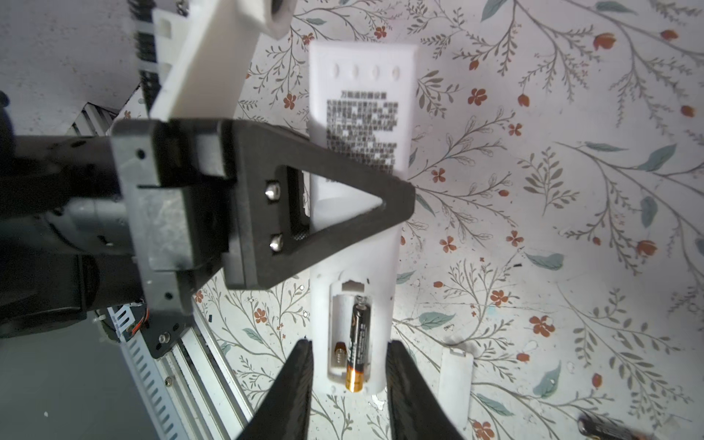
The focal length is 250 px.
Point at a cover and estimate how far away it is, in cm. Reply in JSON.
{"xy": [455, 380], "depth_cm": 21.1}
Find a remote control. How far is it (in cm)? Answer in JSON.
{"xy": [362, 114], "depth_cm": 10.9}
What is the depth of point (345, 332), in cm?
14.7
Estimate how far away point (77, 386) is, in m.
0.349
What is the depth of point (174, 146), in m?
0.084
